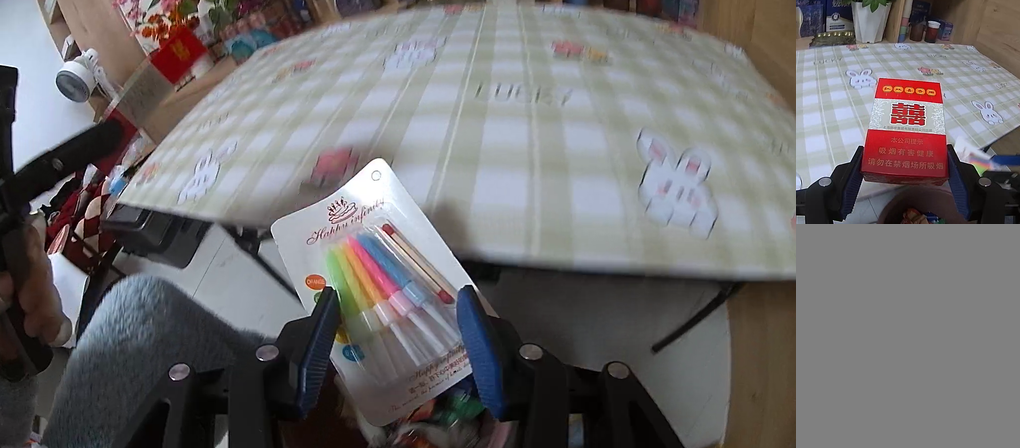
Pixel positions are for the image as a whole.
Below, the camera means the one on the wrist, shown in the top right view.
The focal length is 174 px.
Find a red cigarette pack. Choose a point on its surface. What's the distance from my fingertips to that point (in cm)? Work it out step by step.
Where the fingertips would meet: at (903, 148), depth ≈ 13.1 cm
Red cigarette pack: at (905, 133), depth ≈ 11.8 cm
Ahead = object depth − fingertip depth = 11.8 − 13.1 = -1.3 cm
Right of the fingertips ≈ 0.1 cm
Down from the fingertips ≈ -1.4 cm
Total distance = √(ahead² + right² + down²) = √((-1.3)² + 0.1² + (-1.4)²) = 1.9 cm
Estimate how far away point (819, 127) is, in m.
0.29
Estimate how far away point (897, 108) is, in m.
0.13
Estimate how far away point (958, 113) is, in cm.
39.0
